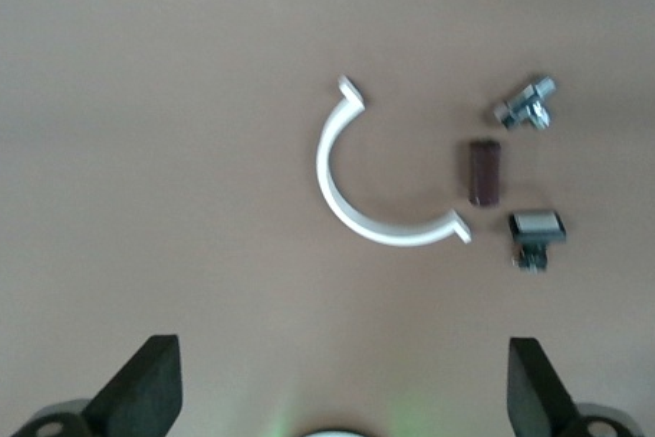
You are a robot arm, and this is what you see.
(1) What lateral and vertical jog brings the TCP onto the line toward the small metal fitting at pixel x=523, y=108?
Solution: Move 14.1 cm to the right and 7.7 cm up.
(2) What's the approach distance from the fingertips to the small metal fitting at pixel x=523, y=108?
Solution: Around 35.0 cm forward.
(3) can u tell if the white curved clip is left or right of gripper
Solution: Right, I think.
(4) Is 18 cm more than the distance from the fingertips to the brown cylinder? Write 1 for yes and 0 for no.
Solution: 0
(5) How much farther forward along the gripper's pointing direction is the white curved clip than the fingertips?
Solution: Looks like 39.6 cm.
